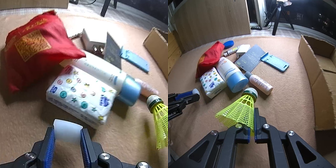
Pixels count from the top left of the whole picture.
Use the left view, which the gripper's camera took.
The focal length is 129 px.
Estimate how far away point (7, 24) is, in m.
0.227
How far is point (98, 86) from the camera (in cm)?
15.1
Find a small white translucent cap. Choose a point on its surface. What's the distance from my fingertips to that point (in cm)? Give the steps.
Where the fingertips would meet: pixel (66, 130), depth: about 13.1 cm
Small white translucent cap: pixel (66, 125), depth: about 11.9 cm
Ahead = object depth - fingertip depth = 11.9 - 13.1 = -1.2 cm
Right of the fingertips: about 0.0 cm
Down from the fingertips: about -0.8 cm
Distance = sqrt(ahead^2 + right^2 + down^2) = sqrt((-1.2)^2 + 0.0^2 + (-0.8)^2) = 1.4 cm
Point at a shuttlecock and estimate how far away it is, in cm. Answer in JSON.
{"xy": [164, 120], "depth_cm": 12.8}
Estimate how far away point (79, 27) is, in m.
0.265
